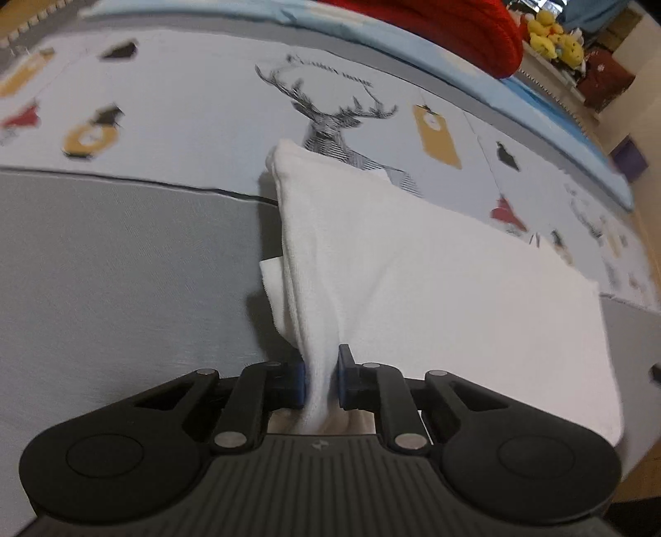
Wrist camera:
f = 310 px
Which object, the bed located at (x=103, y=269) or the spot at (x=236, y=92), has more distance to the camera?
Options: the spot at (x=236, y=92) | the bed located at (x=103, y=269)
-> the spot at (x=236, y=92)
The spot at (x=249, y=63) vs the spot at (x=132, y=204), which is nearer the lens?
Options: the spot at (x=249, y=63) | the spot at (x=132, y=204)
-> the spot at (x=132, y=204)
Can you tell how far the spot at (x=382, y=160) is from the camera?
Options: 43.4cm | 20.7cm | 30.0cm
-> 30.0cm
